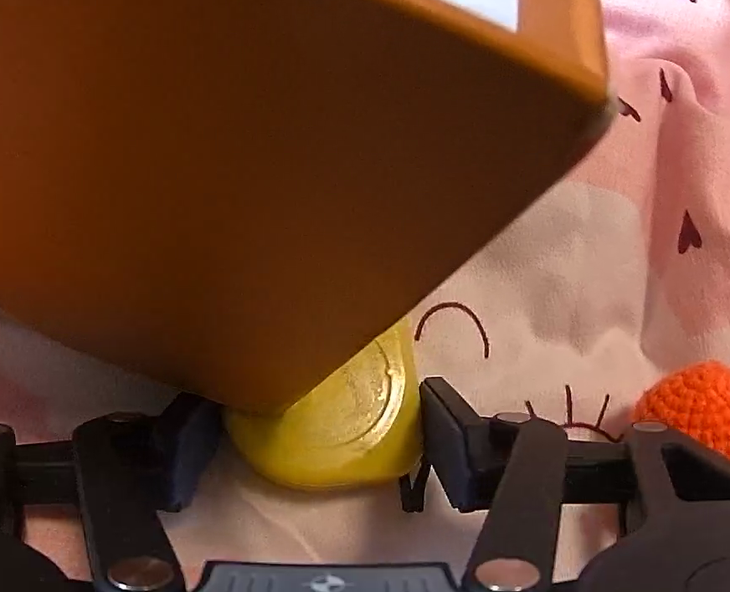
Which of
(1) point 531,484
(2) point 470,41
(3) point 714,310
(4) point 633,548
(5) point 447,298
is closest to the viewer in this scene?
(2) point 470,41

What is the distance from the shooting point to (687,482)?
3.31 inches

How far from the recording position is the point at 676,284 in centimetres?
20.7

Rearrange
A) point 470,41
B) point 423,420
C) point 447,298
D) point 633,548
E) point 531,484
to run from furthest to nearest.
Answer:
point 447,298
point 423,420
point 531,484
point 633,548
point 470,41

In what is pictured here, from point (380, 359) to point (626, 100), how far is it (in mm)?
166

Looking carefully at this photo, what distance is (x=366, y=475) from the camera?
13.2 centimetres

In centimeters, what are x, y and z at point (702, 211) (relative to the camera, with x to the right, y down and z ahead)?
(12.9, -2.9, 21.2)

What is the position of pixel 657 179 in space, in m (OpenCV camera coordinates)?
(0.111, -0.042, 0.214)

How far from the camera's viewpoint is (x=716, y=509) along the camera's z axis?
69 mm

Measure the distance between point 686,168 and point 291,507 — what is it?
190 mm

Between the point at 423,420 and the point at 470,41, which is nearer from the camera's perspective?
the point at 470,41

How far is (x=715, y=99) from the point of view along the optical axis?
0.832ft

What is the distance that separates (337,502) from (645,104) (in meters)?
0.200

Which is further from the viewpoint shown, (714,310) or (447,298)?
(714,310)

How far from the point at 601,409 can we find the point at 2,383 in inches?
6.57

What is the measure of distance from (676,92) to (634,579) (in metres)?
0.251

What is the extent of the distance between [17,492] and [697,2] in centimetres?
34.7

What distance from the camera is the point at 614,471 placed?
0.094 m

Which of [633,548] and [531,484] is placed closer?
[633,548]

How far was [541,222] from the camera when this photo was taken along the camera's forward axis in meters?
0.193

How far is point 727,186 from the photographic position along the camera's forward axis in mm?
209

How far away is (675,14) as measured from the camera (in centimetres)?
27.2

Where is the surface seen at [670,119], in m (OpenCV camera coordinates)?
(0.129, -0.071, 0.232)
